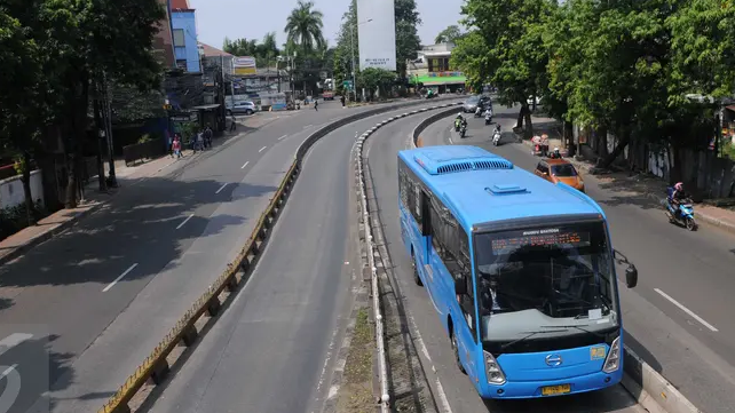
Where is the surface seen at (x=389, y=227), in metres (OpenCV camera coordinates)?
(0.77, 0.70, 24.10)

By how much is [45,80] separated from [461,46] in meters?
29.1

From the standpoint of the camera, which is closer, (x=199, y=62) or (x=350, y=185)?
(x=350, y=185)

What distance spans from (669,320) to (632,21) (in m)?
13.3

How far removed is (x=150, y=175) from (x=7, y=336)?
2680 cm

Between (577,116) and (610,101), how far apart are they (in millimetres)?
4501

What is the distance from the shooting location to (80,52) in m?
30.1

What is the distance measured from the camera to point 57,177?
34091 millimetres

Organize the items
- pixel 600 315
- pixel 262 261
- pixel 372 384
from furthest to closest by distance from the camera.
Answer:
pixel 262 261 → pixel 372 384 → pixel 600 315

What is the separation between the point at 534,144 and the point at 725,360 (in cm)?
3213

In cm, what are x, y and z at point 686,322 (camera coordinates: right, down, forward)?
(617, 224, 1353)

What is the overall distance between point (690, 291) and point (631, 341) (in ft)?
12.8

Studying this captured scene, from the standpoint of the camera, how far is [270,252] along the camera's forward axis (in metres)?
22.3

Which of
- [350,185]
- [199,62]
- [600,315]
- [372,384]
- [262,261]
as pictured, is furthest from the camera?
[199,62]

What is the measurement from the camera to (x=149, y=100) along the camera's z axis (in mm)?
49582

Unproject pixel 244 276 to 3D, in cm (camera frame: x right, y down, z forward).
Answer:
(-338, 192, 1957)

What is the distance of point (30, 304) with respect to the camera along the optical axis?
18270 mm

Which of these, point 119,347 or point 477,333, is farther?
point 119,347

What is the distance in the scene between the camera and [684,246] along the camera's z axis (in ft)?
64.8

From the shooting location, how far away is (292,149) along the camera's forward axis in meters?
48.2

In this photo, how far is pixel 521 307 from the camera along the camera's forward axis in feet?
30.9

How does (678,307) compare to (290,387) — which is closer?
(290,387)

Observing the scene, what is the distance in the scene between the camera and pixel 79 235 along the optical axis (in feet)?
89.1
